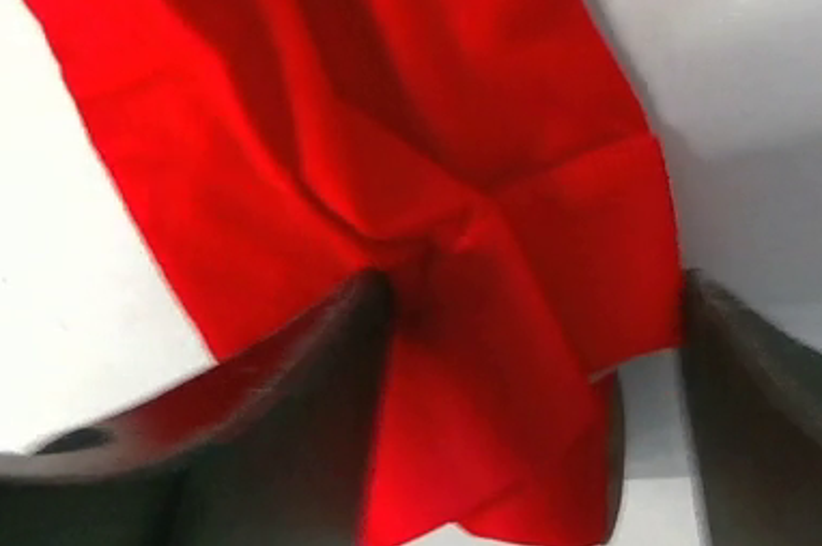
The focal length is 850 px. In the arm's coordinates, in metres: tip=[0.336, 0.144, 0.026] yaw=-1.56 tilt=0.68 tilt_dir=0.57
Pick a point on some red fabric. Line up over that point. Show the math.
Red fabric: pixel (338, 65)
Spot straight below the gripper: (530, 285)
Offset right in the image ≈ -0.029 m
Offset up in the image ≈ 0.039 m
Image right, in the arm's axes = (cos(yaw), sin(yaw)) = (cos(-1.56), sin(-1.56)) = (0.011, -1.000)
Image up, in the arm's axes = (-sin(yaw), cos(yaw)) = (1.000, 0.011)
Move = offset right × image right + offset up × image up = -0.029 × (0.011, -1.000) + 0.039 × (1.000, 0.011) = (0.039, 0.029) m
Target = tip + move = (0.336, 0.144) + (0.039, 0.029) = (0.375, 0.173) m
Distance to move = √(0.039² + 0.029²) = 0.049 m
Already lined up (within 0.02 m)? 0.049 ≥ 0.02, so no
